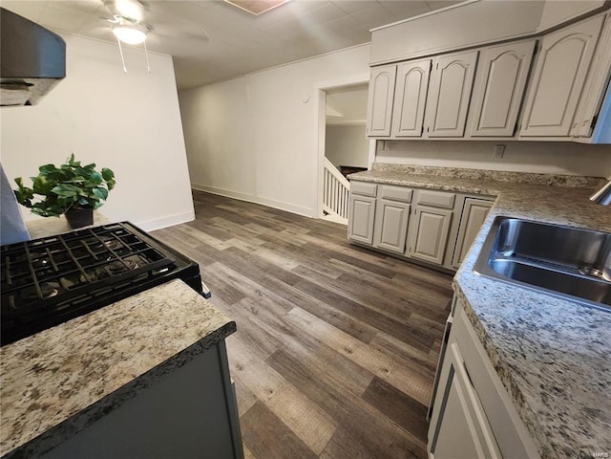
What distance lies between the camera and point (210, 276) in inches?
101

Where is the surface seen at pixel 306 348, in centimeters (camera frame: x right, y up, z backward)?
(1, -80, -170)

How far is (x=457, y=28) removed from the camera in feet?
7.20

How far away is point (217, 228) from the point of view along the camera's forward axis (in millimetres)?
3881

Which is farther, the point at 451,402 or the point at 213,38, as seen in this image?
the point at 213,38

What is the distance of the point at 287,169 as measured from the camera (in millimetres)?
4383

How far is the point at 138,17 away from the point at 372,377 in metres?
3.58

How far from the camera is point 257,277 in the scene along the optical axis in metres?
2.54

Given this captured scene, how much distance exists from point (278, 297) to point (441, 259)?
1645 mm

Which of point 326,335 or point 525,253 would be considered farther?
point 326,335

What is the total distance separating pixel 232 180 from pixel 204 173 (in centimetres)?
115

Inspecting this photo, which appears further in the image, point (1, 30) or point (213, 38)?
point (213, 38)

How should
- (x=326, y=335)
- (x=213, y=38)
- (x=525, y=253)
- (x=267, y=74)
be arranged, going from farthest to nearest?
(x=267, y=74) > (x=213, y=38) > (x=326, y=335) > (x=525, y=253)

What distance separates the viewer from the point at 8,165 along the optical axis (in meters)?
2.62

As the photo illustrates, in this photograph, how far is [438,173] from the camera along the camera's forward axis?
9.26ft

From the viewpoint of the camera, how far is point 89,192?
1.29m

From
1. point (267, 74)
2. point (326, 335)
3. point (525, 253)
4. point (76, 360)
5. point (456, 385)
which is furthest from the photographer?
point (267, 74)

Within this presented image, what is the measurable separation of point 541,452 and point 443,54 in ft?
9.45

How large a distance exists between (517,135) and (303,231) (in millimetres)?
2557

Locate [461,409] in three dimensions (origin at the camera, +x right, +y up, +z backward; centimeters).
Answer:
(46, -53, -74)

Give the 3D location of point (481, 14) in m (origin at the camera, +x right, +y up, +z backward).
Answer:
(1.45, 1.77, -2.07)

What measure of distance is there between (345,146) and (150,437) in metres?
8.02

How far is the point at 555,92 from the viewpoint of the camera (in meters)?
1.89
